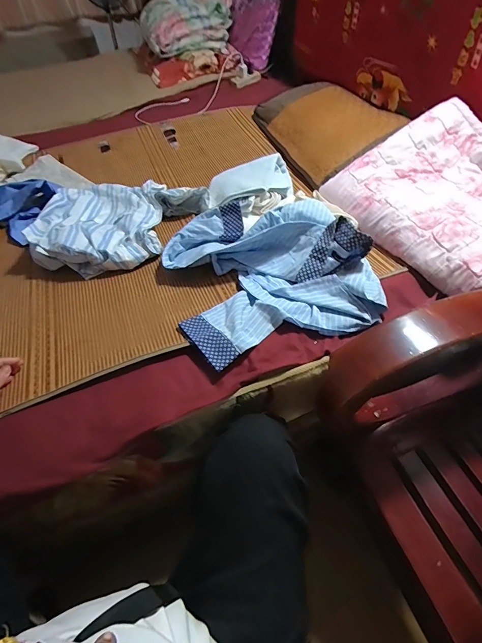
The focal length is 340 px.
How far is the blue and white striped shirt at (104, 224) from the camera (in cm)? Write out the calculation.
Endpoints: (22, 232), (203, 210)
Actual size ≈ 43.8 cm
Size in the image = sqrt((203 - 22)^2 + (232 - 210)^2) = 182 px
Depth = focal length * actual size / size in the image = 340 * 43.8 / 182 = 81.8 cm
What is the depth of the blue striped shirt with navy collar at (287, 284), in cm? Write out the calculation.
Endpoints: (178, 325), (372, 268)
Actual size ≈ 39.6 cm
Size in the image = sqrt((372 - 178)^2 + (325 - 268)^2) = 202 px
Depth = focal length * actual size / size in the image = 340 * 39.6 / 202 = 66.7 cm
